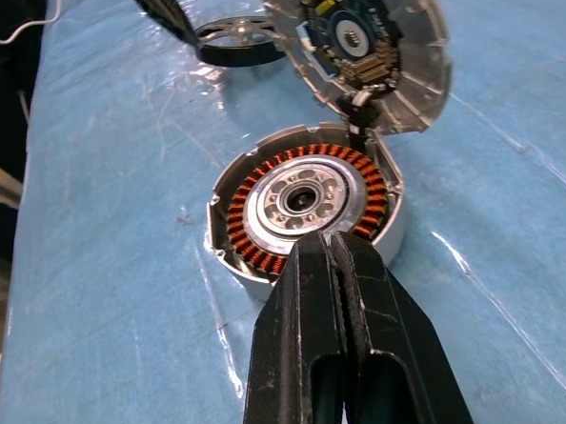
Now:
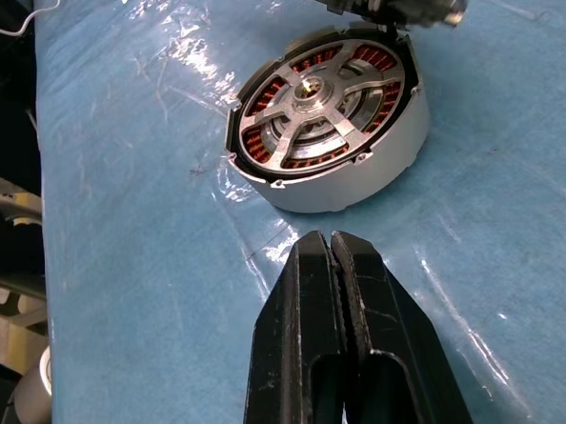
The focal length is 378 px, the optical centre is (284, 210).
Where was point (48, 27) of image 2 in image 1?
[61, 20]
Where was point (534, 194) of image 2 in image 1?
[495, 329]
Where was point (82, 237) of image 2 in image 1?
[55, 262]
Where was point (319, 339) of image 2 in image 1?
on the gripper
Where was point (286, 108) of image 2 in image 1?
moved
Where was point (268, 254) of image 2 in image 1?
[240, 328]
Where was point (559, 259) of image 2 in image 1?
[508, 401]
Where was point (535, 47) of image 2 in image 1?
[517, 179]
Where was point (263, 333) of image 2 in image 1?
on the gripper
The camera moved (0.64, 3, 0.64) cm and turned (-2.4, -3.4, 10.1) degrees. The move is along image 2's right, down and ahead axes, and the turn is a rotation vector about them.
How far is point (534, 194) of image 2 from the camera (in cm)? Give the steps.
Match in image 1: (495, 329)
Lens distortion: small
Corrected for the turn = (495, 329) rotated by (2.4, 3.4, -10.1) degrees = (540, 274)
Parallax in y = 274 - 194 = 80 px
Pixels from centre = 274 - 210 = 64 px
Depth = (focal length × move down - pixels from centre × move ahead) / parallax = (378 × 3 - 64 × 0.64) / 80 = (1134 - 40.96) / 80 = 1093.04 / 80 = 13.7 cm
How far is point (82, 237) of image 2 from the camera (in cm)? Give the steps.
Match in image 1: (55, 262)
Lens distortion: small
Corrected for the turn = (55, 262) rotated by (2.4, 3.4, -10.1) degrees = (97, 280)
Parallax in y = 280 - 237 = 43 px
Pixels from centre = 280 - 210 = 70 px
Depth = (focal length × move down - pixels from centre × move ahead) / parallax = (378 × 3 - 70 × 0.64) / 43 = (1134 - 44.8) / 43 = 1089.2 / 43 = 25.3 cm
